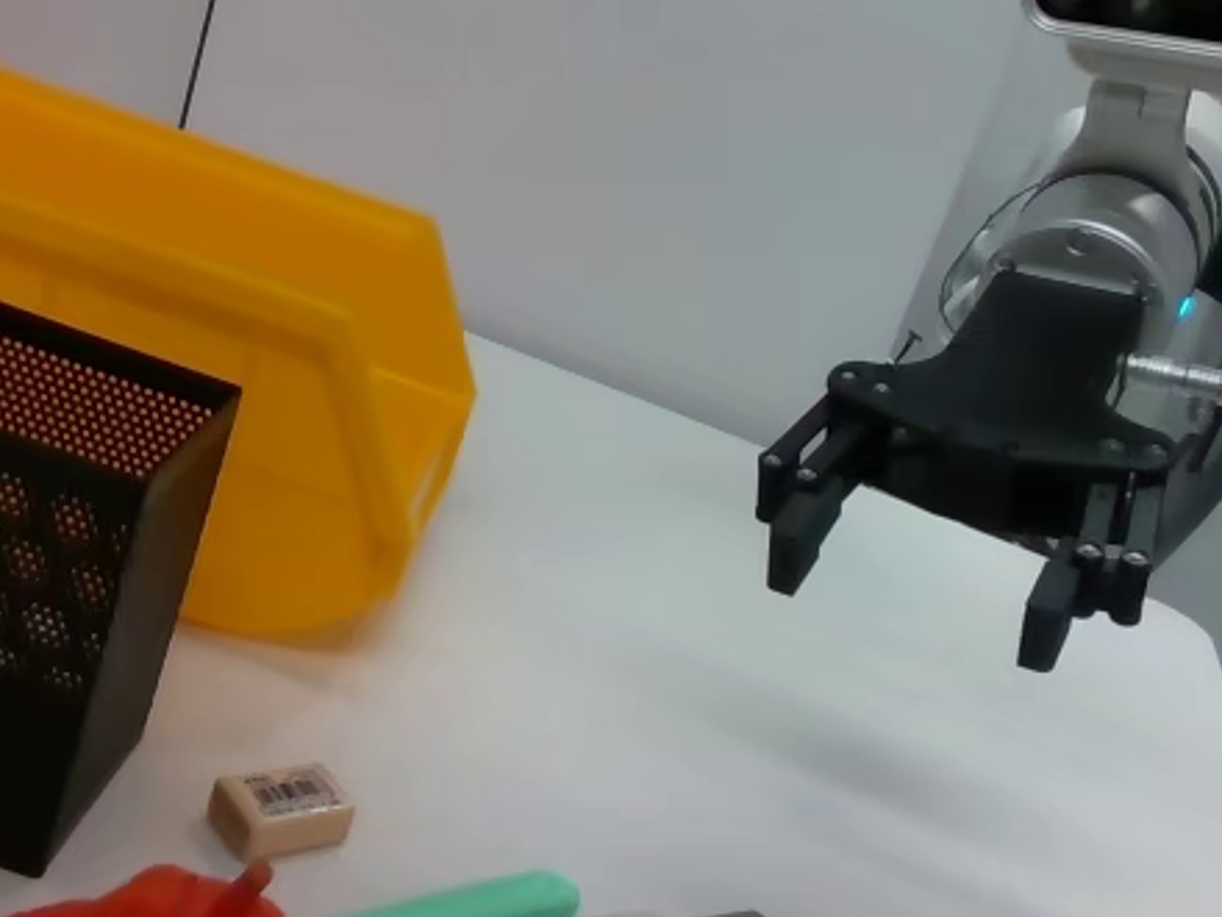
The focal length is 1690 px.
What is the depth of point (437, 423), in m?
0.61
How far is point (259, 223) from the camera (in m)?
0.61
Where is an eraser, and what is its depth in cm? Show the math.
Location: (279, 810)
Edge pixels: (208, 824), (351, 805)
Apparent size = sqrt((351 - 208)**2 + (824 - 805)**2) = 144 px
Actual size ~ 3.7 cm
Depth = focal length * actual size / apparent size = 1690 * 3.7 / 144 = 43.4 cm
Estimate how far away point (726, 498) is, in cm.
78.9
